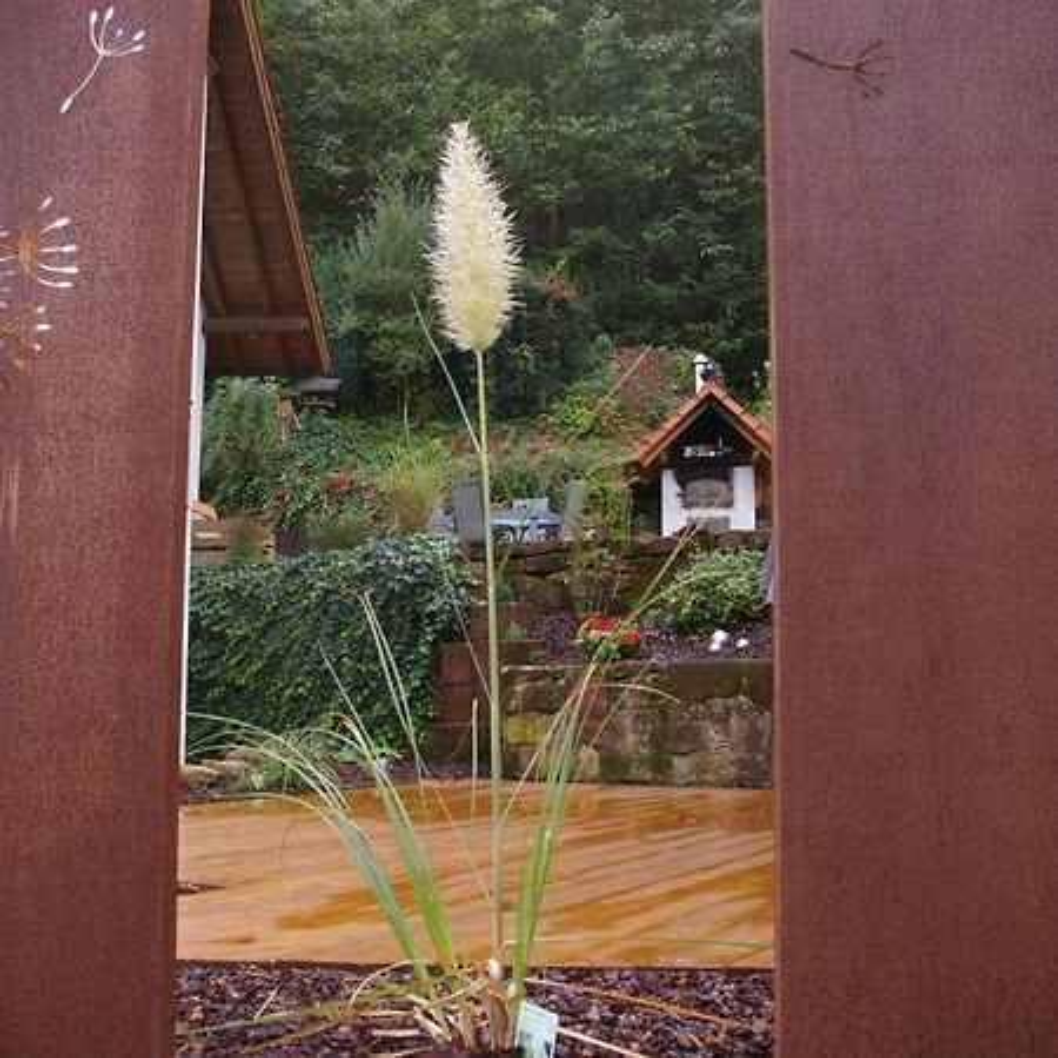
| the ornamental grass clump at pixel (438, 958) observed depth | 319 centimetres. |
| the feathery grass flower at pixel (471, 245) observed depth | 313 centimetres. |
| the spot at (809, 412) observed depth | 302 centimetres. |
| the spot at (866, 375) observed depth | 302 centimetres. |
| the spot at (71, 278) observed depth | 308 centimetres. |
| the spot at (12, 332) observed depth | 309 centimetres. |
